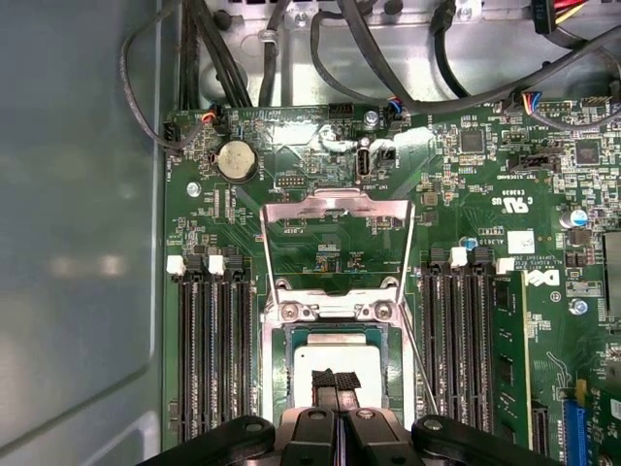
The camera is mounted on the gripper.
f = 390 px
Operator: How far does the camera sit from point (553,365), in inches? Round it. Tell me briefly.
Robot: Looking through the camera, point (553,365) is about 7 in away.
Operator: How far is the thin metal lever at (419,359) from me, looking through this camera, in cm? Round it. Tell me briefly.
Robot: The thin metal lever at (419,359) has a depth from the camera of 19 cm.
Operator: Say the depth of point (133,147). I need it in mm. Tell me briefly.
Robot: Point (133,147) is at a depth of 179 mm.
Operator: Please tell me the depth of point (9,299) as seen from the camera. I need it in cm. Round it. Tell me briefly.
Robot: The distance from the camera to point (9,299) is 11 cm.
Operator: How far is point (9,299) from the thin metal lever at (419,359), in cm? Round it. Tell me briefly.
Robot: The 3D distance between point (9,299) and the thin metal lever at (419,359) comes to 17 cm.
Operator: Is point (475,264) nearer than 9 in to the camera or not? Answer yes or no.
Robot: Yes
